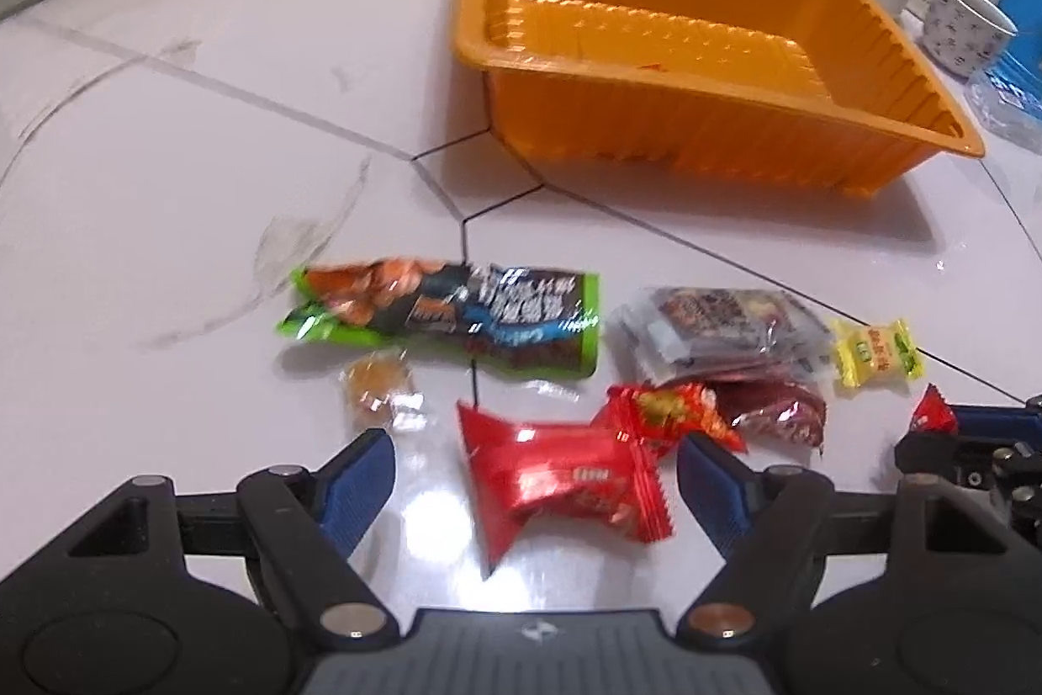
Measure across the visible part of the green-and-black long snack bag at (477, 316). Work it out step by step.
Actual size: about 10.5 cm
Opposite edges: (299, 303), (597, 326)
Apparent size = sqrt((597 - 299)^2 + (326 - 303)^2) = 299 px
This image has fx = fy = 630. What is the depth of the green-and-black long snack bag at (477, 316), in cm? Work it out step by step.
Distance from the camera = focal length * actual size / apparent size = 630 * 10.5 / 299 = 22.1 cm
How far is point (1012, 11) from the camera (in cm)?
46.6
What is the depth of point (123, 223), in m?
0.240
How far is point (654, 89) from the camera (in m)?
0.238
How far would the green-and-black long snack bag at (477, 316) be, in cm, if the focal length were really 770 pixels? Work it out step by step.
Distance from the camera = focal length * actual size / apparent size = 770 * 10.5 / 299 = 27.0 cm
